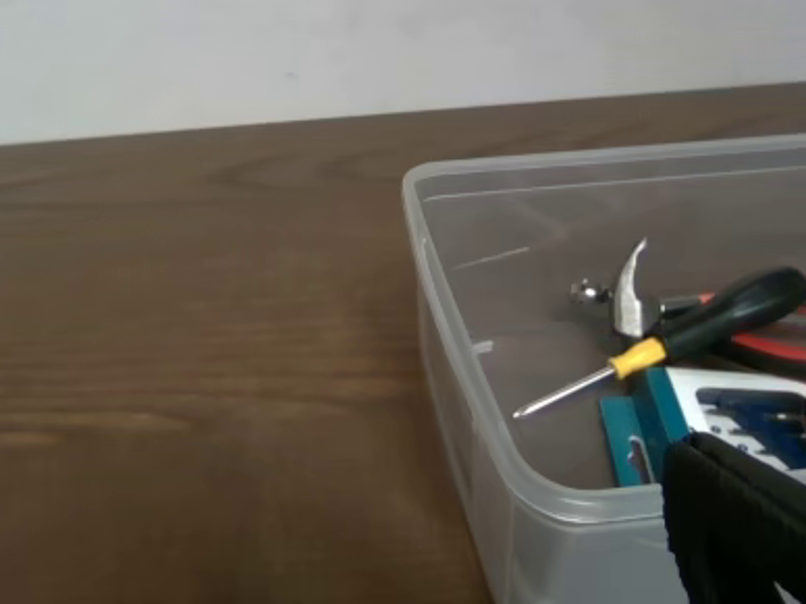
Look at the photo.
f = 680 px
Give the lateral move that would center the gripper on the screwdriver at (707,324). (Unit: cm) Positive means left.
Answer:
-17.3
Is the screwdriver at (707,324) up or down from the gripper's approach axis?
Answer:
down
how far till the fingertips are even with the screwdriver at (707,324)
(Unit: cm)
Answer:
19.1
